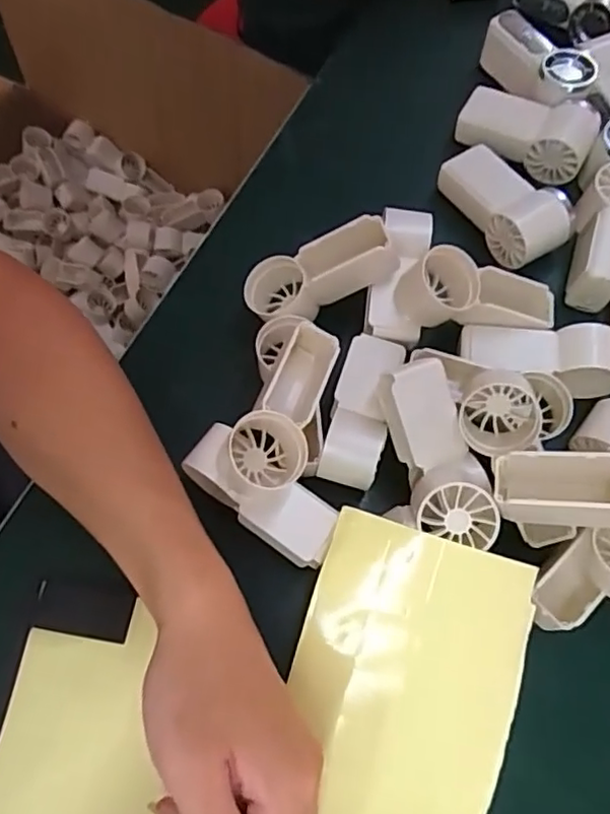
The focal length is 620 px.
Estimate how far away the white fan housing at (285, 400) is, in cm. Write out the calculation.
Endpoints: (307, 320), (269, 487)
Physical span ≈ 9.2 cm
Span in the image = √((307 - 269)² + (487 - 320)²) = 171 px
Distance from the camera = focal length × physical span / span in the image = 620 × 9.2 / 171 = 33.4 cm
